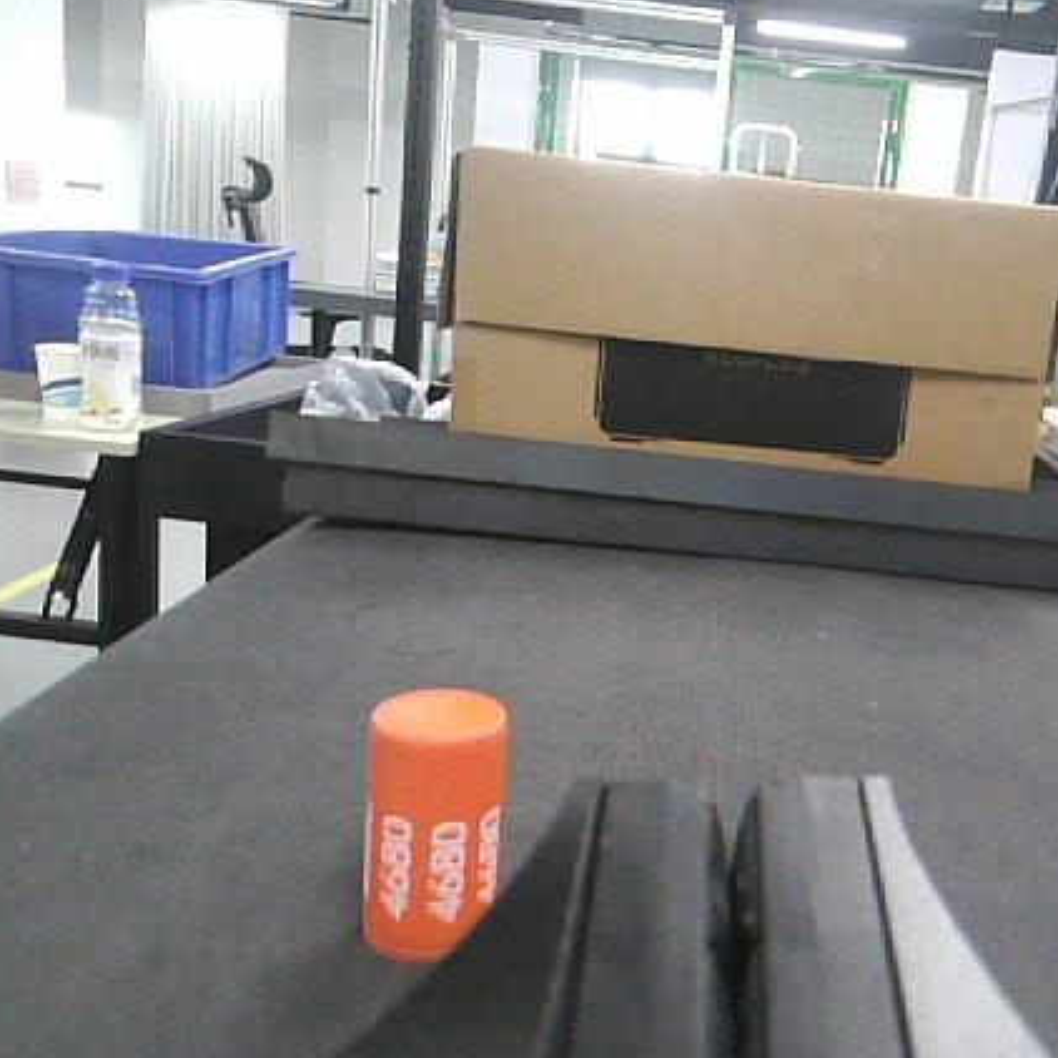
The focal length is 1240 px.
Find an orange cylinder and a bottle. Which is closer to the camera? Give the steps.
Orange cylinder: pixel (439, 743), depth ≈ 40.4 cm
Bottle: pixel (111, 317), depth ≈ 140.9 cm
Comparison: 40.4 < 140.9
Closer to the camera: orange cylinder
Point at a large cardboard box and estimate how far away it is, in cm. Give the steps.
Pixel: (740, 317)
Endpoints: (450, 286), (1051, 350)
Apparent size = sqrt((1051 - 450)^2 + (350 - 286)^2) = 604 px
Physical size ≈ 46.9 cm
Depth = focal length * physical size / apparent size = 1240 * 46.9 / 604 = 96.3 cm
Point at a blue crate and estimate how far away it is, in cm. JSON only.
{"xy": [216, 297], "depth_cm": 160.7}
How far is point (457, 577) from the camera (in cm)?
85.8
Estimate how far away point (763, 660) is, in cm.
74.6
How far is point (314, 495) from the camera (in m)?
0.964
